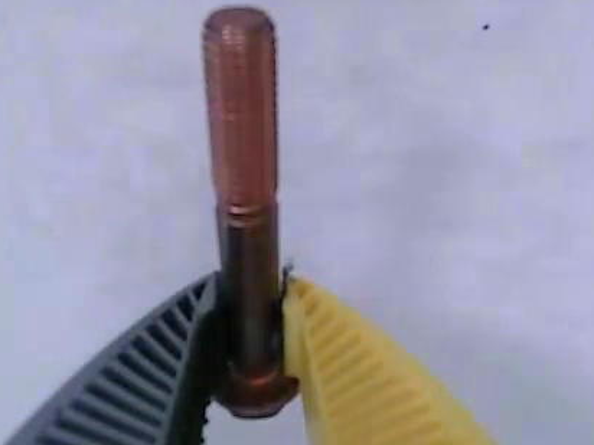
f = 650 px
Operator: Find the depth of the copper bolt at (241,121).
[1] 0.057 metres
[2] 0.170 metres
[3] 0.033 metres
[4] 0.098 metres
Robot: [4]
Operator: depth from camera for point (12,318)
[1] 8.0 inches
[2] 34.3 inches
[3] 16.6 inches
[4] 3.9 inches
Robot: [1]
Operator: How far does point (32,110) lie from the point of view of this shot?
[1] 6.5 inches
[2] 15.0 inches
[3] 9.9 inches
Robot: [1]
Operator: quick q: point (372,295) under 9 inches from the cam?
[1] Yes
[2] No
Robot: [1]
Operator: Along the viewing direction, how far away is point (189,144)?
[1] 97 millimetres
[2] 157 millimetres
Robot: [2]
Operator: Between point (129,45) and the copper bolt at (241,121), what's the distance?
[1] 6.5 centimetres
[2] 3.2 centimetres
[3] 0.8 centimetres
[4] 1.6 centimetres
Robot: [1]
